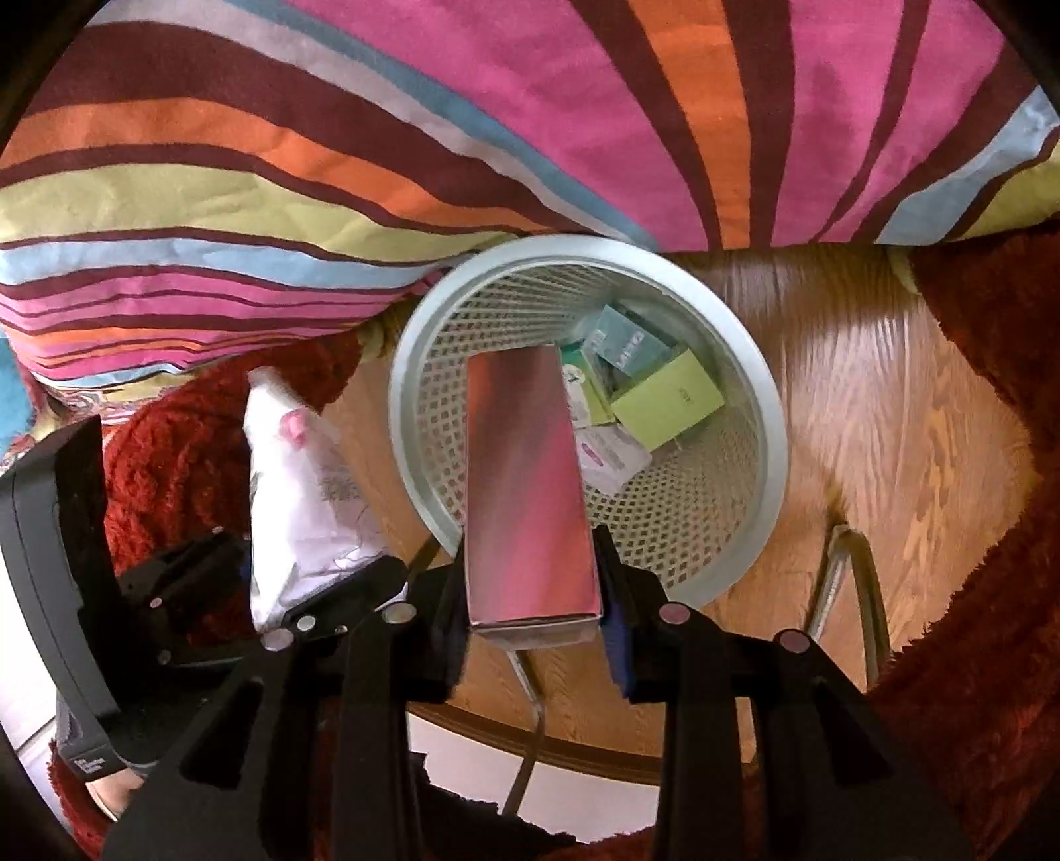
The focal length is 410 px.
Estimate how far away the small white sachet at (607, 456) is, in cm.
40.4
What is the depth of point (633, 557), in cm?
29.6
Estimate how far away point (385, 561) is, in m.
0.141
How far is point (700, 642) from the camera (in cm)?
6.6
